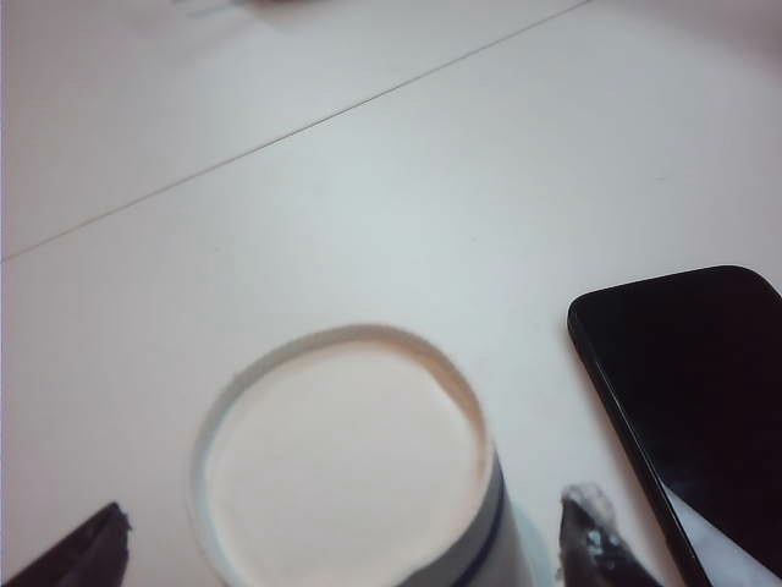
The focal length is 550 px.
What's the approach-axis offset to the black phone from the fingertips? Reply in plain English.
Approximately 8.4 centimetres.

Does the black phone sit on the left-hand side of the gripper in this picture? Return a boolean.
False

